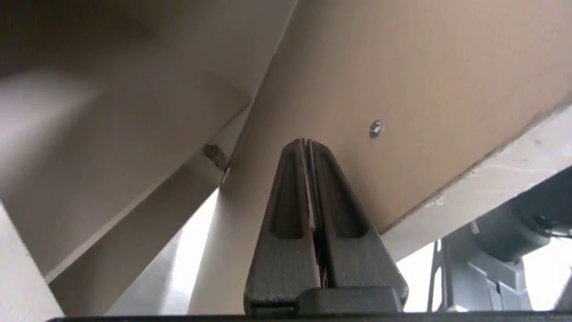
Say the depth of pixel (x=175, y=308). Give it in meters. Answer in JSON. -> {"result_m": 0.612}
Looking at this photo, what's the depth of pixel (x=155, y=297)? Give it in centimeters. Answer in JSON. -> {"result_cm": 59.5}
